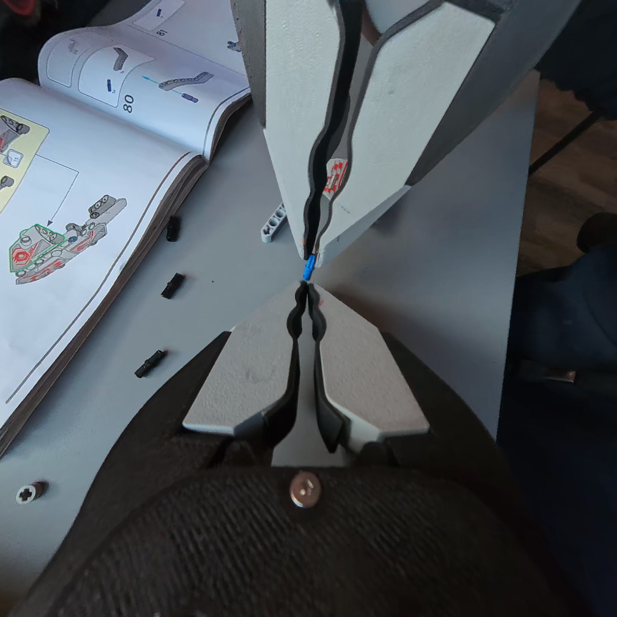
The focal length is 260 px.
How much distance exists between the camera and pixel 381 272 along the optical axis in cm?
17.5

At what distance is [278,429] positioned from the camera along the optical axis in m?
0.073

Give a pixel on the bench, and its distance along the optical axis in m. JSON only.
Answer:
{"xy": [434, 267], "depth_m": 0.182}

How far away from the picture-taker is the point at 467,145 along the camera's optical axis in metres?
0.221

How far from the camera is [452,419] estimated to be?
2.61 inches

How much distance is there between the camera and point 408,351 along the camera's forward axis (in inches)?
3.44

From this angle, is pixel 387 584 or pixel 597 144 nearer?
pixel 387 584

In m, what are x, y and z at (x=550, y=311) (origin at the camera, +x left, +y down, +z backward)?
(-0.183, 0.002, -0.196)

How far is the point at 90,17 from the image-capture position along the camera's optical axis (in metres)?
0.207

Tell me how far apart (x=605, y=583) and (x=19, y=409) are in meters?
0.287

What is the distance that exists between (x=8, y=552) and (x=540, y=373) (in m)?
0.303

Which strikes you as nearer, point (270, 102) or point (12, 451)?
point (270, 102)

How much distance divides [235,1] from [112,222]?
12.3 centimetres

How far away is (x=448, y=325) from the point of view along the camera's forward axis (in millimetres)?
170

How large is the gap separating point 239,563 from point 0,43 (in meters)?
0.299

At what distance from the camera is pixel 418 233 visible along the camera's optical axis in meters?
0.188

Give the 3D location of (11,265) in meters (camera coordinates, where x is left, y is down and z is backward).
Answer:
(0.161, -0.023, -0.140)

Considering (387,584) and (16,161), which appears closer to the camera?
(387,584)
